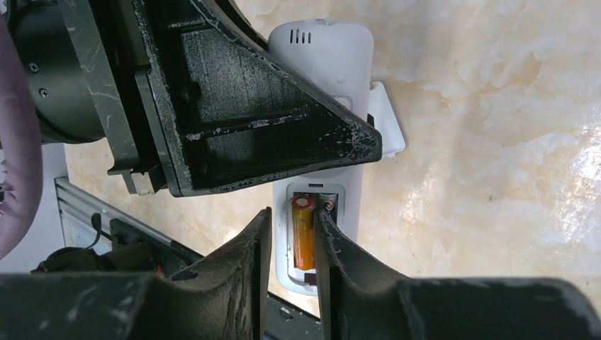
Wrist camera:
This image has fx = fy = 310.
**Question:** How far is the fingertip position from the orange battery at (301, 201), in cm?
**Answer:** The straight-line distance between the gripper tips and the orange battery at (301, 201) is 0.8cm.

